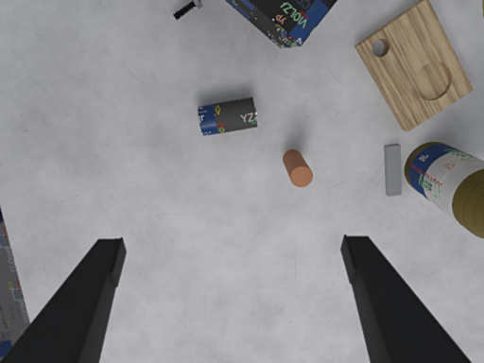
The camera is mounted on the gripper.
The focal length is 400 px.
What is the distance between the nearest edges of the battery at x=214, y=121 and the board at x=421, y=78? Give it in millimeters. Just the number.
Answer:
122
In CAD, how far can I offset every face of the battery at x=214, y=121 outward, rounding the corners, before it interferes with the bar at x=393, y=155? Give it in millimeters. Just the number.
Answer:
151
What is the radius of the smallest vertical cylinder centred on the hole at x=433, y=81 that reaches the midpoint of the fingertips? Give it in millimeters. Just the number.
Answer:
214
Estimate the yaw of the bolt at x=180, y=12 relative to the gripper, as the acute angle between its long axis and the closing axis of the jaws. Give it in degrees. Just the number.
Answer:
33
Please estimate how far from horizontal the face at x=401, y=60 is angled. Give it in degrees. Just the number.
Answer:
0
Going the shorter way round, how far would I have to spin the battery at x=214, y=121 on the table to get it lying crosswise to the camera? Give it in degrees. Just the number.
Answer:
10
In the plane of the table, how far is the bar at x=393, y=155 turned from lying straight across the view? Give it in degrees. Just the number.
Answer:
82
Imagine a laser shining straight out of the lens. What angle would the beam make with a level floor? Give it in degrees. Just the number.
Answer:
72
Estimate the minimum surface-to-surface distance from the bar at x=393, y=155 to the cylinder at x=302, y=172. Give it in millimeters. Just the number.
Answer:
97
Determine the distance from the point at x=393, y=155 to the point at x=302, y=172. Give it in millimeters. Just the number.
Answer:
131
